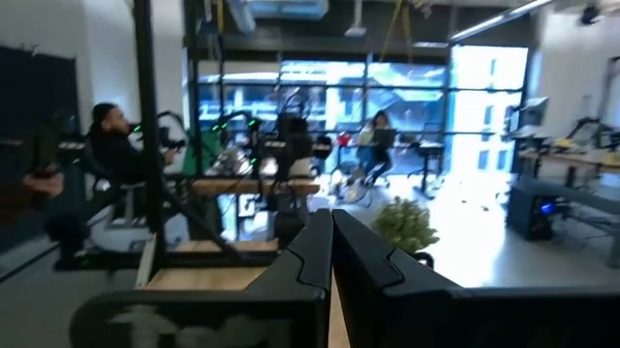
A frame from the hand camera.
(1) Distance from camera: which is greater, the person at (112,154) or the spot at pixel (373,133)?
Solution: spot at pixel (373,133)
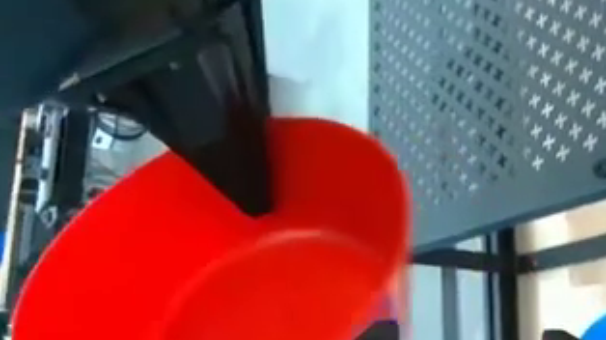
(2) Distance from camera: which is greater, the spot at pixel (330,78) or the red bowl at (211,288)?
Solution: spot at pixel (330,78)
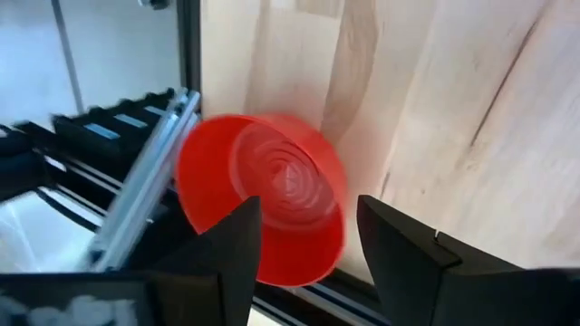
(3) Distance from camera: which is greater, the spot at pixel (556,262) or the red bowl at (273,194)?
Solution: red bowl at (273,194)
